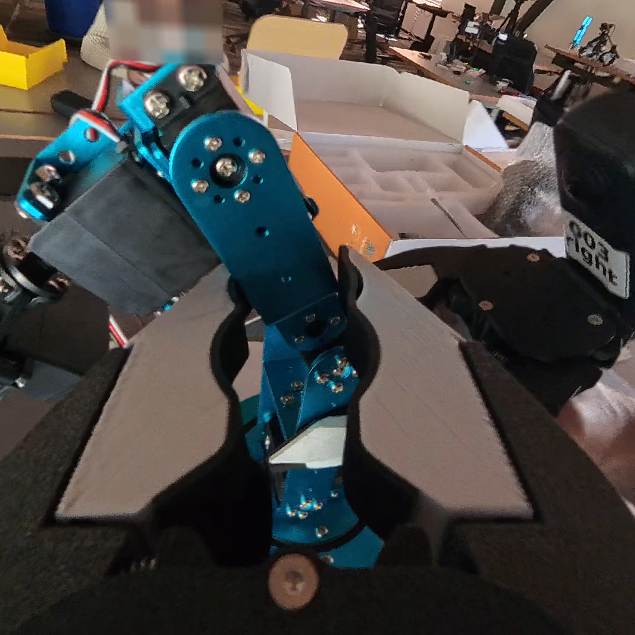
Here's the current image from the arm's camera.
Q1. which is nearer, the yellow bin at [7, 60] or the spot at [632, 368]
A. the spot at [632, 368]
B. the yellow bin at [7, 60]
A1. A. the spot at [632, 368]

Q2. Am I right that the spot at [523, 69] is closer to the camera than the spot at [301, 185], or not?
A. No
B. Yes
A2. A. No

Q3. distance from camera to the spot at [579, 126]?
A. 6.0 inches
B. 4.2 inches
A3. A. 6.0 inches

